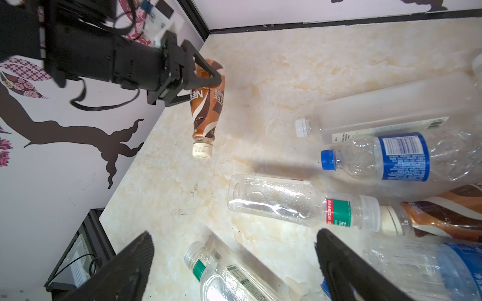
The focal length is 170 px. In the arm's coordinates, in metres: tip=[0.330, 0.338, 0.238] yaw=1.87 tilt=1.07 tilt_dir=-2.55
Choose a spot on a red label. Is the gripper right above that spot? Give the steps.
Red label: pixel (328, 200)
Spot straight below the gripper: (297, 243)
Offset right in the image ≈ 0.058 m
Offset up in the image ≈ 0.048 m
Image right, in the arm's axes = (cos(yaw), sin(yaw)) = (cos(1.87), sin(1.87)) = (-0.295, 0.956)
Image up, in the arm's axes = (-sin(yaw), cos(yaw)) = (-0.956, -0.295)
Move = offset right × image right + offset up × image up = 0.058 × (-0.295, 0.956) + 0.048 × (-0.956, -0.295) = (-0.063, 0.041) m
Target = tip + move = (0.330, 0.338) + (-0.063, 0.041) = (0.267, 0.379) m
Distance to move = √((-0.063)² + 0.041²) = 0.075 m
Lined up (within 0.02 m)? 0.075 ≥ 0.02, so no
